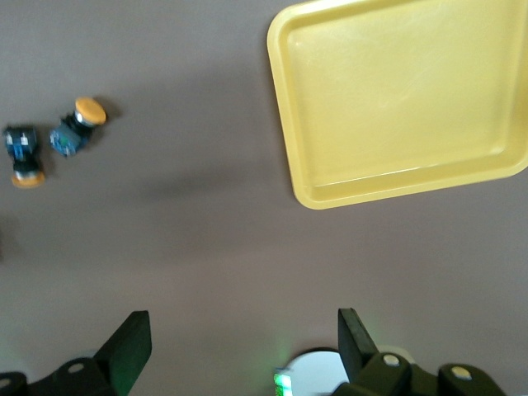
Which horizontal and vertical shift centers the end effector on the yellow-capped button at (88, 107)? Round it.
Left: 21 centimeters, up: 15 centimeters
Should the hand be moved left or right to match up with the yellow tray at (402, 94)?
Right
How much distance separates the camera from the yellow tray? Round it.
42 centimeters
With 20 centimeters more along my pointing direction, would I still be short of the yellow-capped button at (88, 107)?
Yes
